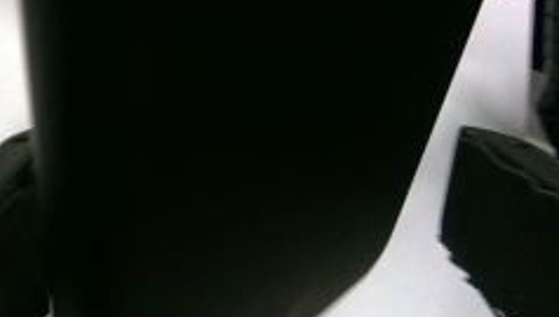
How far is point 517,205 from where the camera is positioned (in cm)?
8.5

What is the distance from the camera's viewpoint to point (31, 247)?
7.2cm

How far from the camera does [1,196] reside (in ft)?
0.21

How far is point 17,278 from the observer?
6.7cm

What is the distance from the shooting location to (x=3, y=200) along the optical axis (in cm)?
6.5

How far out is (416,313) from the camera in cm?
22.5

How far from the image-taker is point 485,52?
377 mm

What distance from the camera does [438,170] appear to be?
0.941ft

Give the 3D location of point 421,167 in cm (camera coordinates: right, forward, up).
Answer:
(7.5, 28.5, -0.5)

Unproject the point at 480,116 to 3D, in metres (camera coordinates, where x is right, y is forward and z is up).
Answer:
(0.121, 0.328, 0.026)

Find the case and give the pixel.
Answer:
(233,127)
